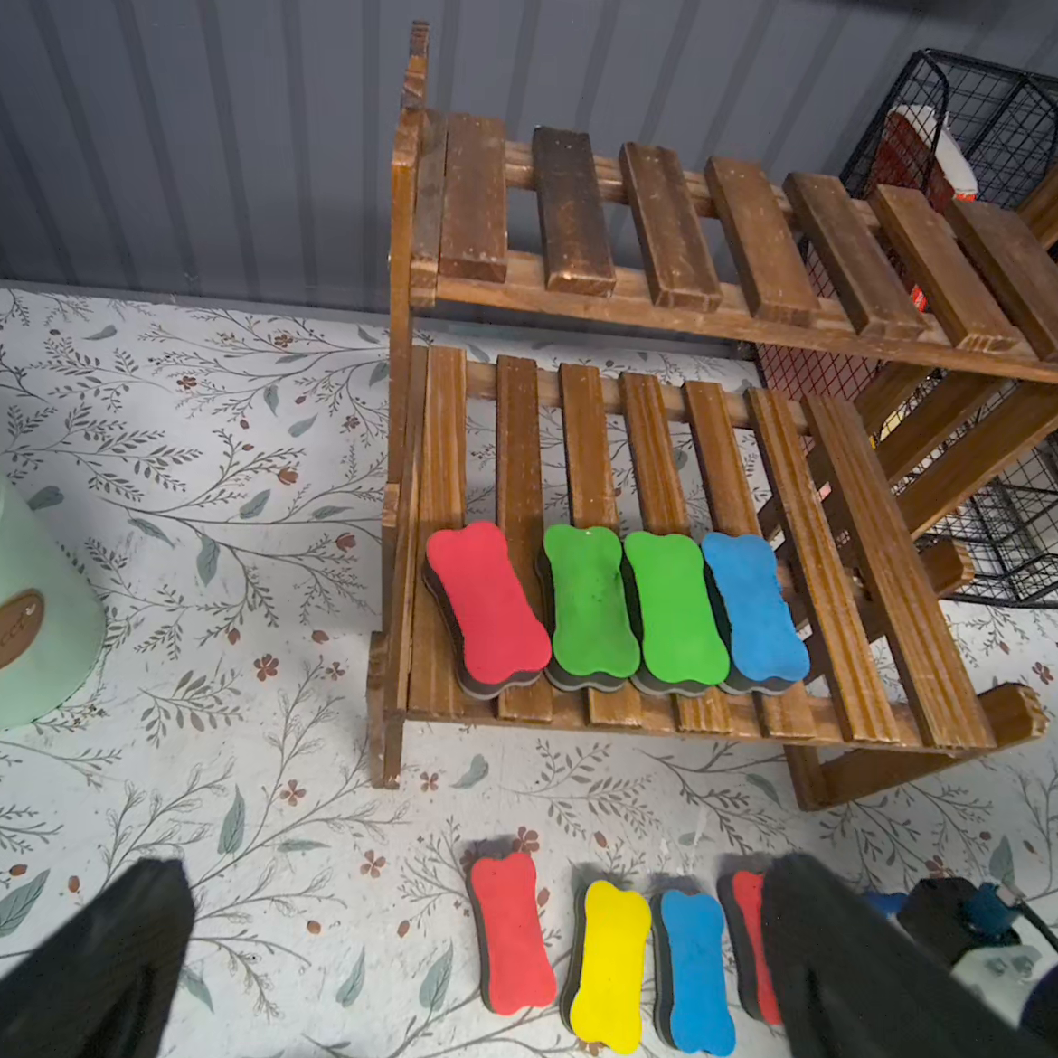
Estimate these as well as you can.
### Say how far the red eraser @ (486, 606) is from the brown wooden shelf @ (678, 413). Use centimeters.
about 19.4 centimeters

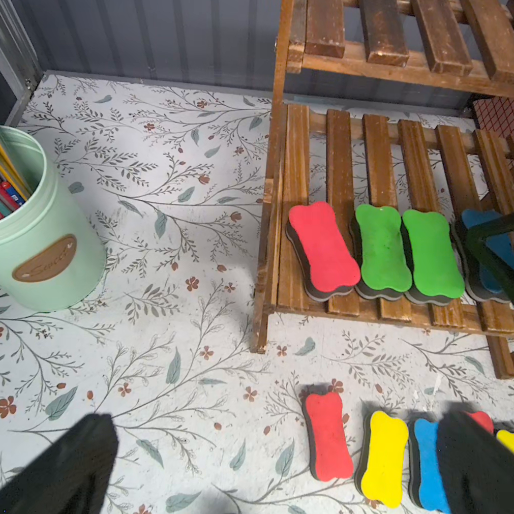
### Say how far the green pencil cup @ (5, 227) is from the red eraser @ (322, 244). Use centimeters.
about 24.2 centimeters

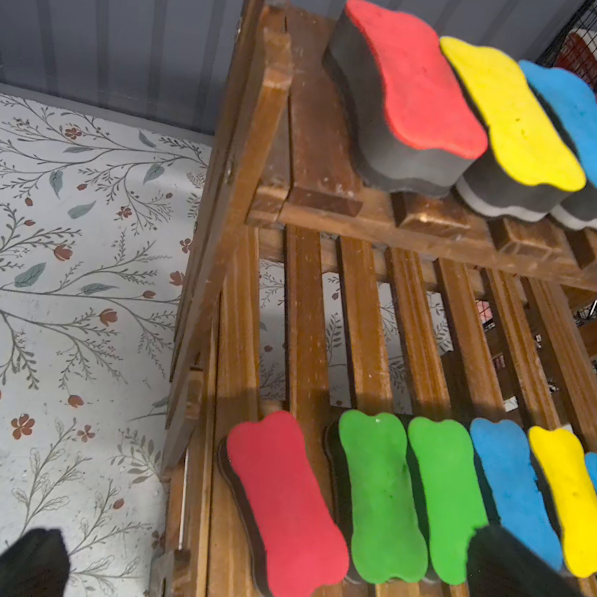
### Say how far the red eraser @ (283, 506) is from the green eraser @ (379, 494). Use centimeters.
about 4.8 centimeters

